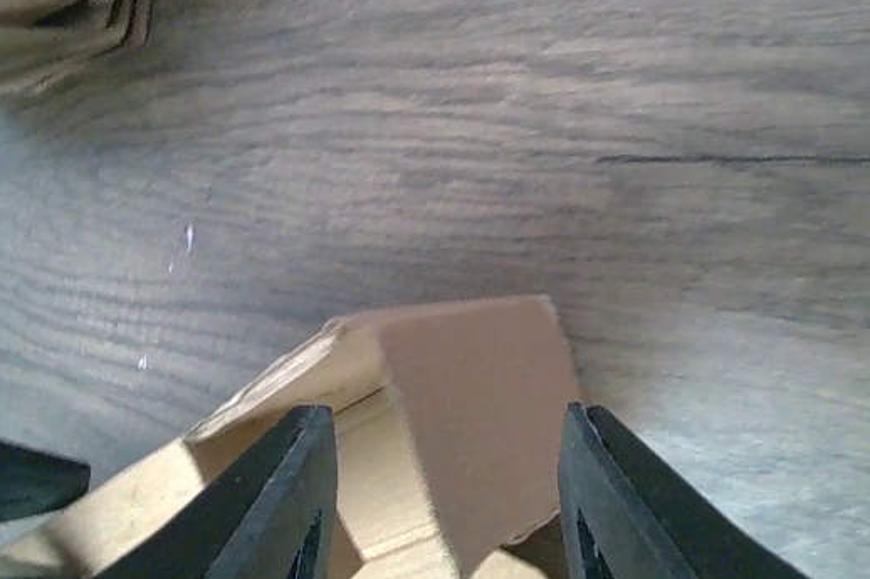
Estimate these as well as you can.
<question>What distance is the cardboard at (449, 396) from the camera at? Answer in inches. Roughly is fine.</question>
<answer>About 5 inches</answer>
